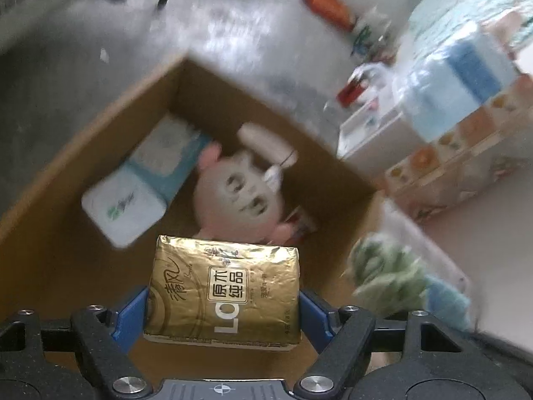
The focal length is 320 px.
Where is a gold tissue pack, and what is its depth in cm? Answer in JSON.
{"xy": [214, 293], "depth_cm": 11.6}
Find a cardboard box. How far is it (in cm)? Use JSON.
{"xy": [45, 257], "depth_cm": 25.6}
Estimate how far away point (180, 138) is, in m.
0.366
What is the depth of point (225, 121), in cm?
36.3
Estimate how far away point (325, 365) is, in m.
0.065
